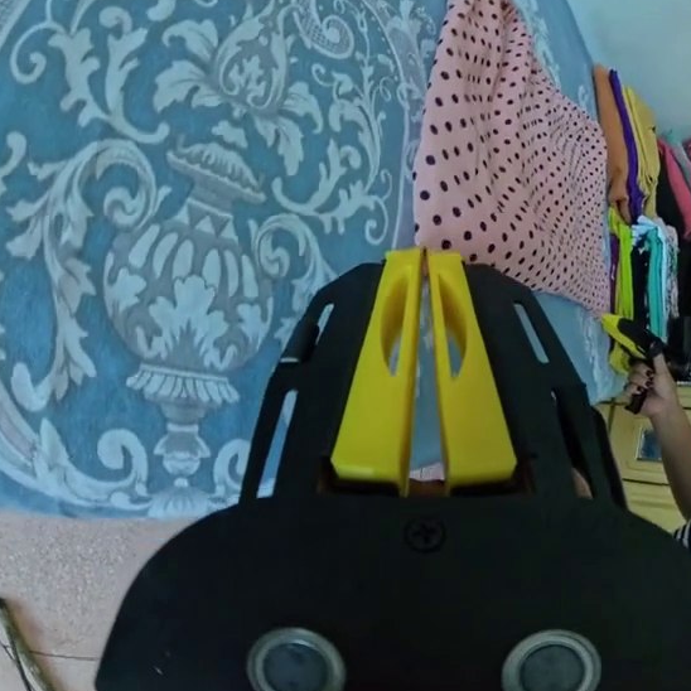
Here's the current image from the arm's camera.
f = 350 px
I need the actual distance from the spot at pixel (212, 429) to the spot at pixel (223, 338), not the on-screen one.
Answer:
about 4.6 centimeters
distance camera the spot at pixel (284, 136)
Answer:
about 18.4 centimeters
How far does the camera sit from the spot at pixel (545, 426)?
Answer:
about 6.6 centimeters
